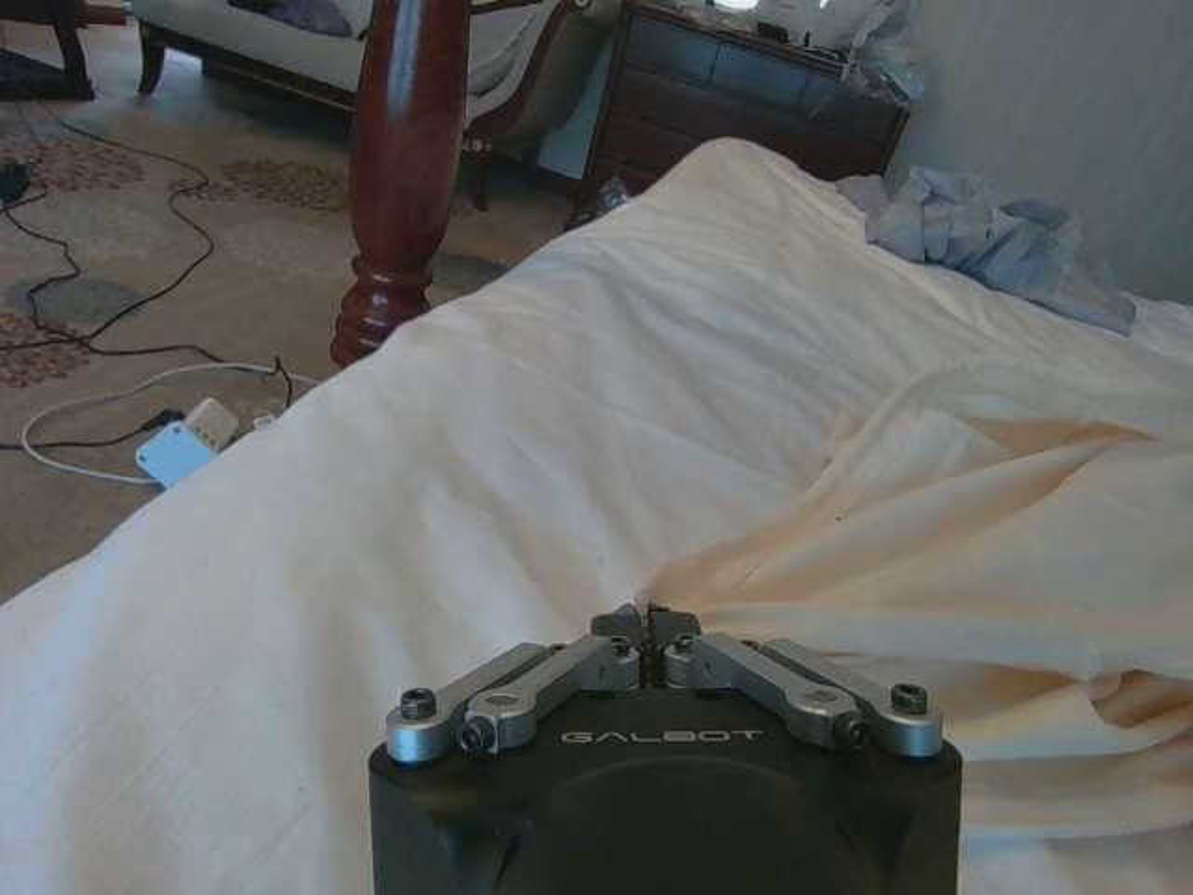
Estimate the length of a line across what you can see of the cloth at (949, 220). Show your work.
Actual size ≈ 50.6 cm
Endpoints: (840, 182), (1111, 278)
Apparent size = √((1111 − 840)² + (278 − 182)²) = 288 px
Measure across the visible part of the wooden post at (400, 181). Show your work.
Actual size ≈ 9.1 cm
Endpoints: (350, 177), (452, 187)
Apparent size = √((452 − 350)² + (187 − 177)²) = 102 px
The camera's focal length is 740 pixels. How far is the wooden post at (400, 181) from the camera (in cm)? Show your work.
Distance = focal length × actual size / apparent size = 740 × 9.1 / 102 = 66.0 cm
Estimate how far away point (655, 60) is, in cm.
281.4
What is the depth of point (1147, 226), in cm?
309.4
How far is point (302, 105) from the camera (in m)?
3.588
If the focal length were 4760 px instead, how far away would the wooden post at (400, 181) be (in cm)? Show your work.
Distance = focal length × actual size / apparent size = 4760 × 9.1 / 102 = 424.7 cm
